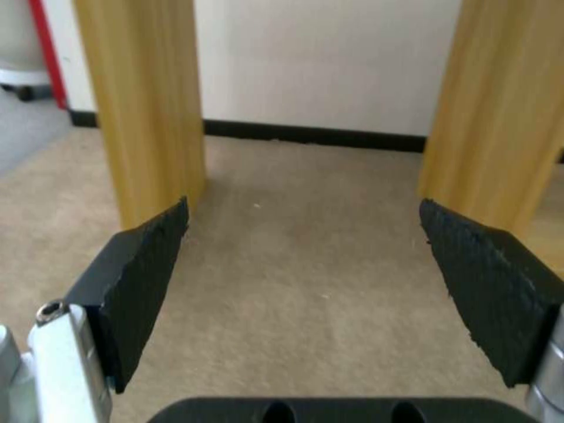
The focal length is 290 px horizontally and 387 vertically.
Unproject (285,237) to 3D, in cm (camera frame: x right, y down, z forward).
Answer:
(0.6, 5.1, 70.1)

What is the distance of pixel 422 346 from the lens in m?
0.500

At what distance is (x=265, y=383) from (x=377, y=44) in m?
0.860

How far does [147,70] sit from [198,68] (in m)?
0.282

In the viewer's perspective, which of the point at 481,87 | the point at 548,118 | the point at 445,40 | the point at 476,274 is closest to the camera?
the point at 476,274

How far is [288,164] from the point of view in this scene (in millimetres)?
970

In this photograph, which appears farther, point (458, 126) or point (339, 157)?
point (339, 157)

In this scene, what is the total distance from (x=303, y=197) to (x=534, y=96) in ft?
1.713

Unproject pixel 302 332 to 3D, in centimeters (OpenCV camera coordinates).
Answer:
(3.5, 16.6, 51.2)

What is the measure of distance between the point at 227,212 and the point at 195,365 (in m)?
0.356

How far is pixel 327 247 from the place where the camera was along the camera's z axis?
67.7 cm

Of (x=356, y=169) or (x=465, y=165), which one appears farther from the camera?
(x=356, y=169)

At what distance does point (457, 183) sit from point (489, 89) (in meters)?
0.161

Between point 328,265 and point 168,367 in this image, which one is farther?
point 328,265

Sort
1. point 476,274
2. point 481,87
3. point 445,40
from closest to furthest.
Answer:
point 476,274 → point 481,87 → point 445,40

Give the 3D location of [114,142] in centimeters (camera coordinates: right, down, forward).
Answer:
(-24.9, -7.4, 42.0)

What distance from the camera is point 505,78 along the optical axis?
50.4cm

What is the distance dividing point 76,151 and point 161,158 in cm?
67.6

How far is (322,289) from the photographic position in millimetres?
585

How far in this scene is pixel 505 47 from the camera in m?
0.506

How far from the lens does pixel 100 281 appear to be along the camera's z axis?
0.257 ft

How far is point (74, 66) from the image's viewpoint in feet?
3.449

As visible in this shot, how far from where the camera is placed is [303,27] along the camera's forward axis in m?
0.933
